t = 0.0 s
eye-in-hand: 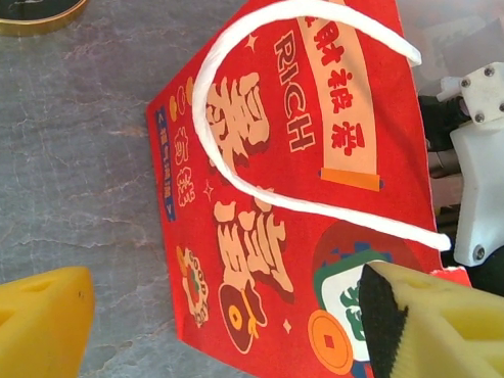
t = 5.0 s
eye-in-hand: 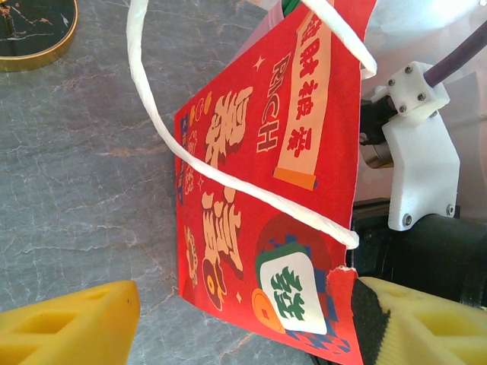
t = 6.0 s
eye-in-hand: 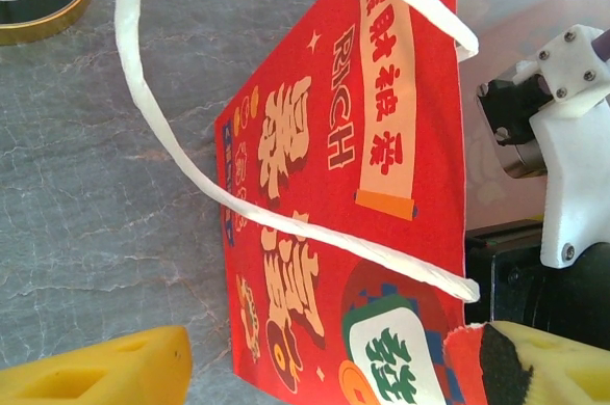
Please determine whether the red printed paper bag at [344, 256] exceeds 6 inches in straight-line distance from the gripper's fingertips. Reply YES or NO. NO
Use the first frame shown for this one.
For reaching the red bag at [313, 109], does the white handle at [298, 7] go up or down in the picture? down
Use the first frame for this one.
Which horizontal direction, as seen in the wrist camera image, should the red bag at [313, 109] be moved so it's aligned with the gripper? left
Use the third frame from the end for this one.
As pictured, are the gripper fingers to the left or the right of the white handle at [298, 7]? left
